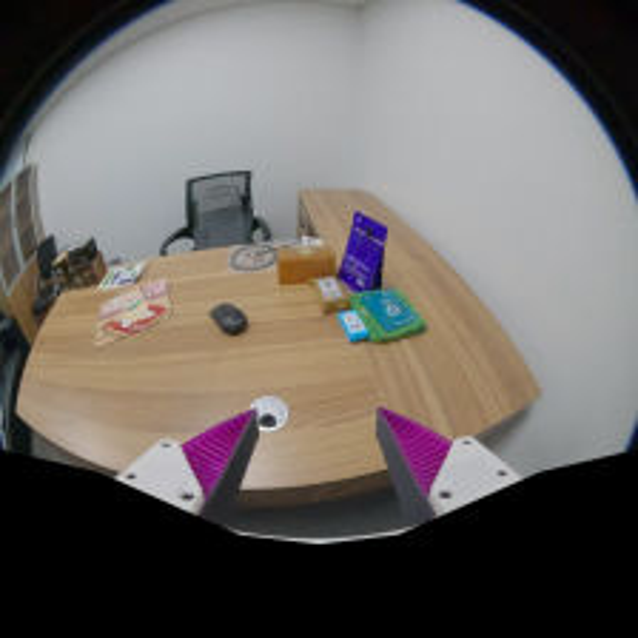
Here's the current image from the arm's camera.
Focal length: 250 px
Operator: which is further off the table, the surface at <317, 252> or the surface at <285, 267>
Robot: surface at <317, 252>
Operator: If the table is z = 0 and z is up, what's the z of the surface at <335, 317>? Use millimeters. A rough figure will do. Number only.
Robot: 0
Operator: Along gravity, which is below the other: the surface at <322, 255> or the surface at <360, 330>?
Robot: surface at <360, 330>
